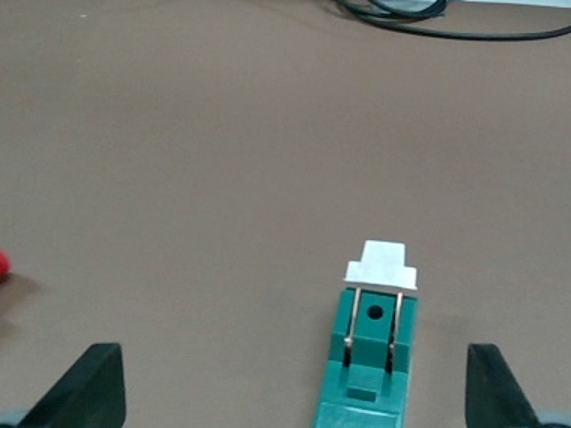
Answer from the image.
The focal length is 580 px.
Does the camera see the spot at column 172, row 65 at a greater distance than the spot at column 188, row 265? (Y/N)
Y.
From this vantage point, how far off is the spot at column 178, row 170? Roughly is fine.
From where the picture was taken, the spot at column 178, row 170 is about 46 centimetres away.
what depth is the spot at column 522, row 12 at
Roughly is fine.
The distance from the camera to the spot at column 522, row 12 is 58 centimetres.
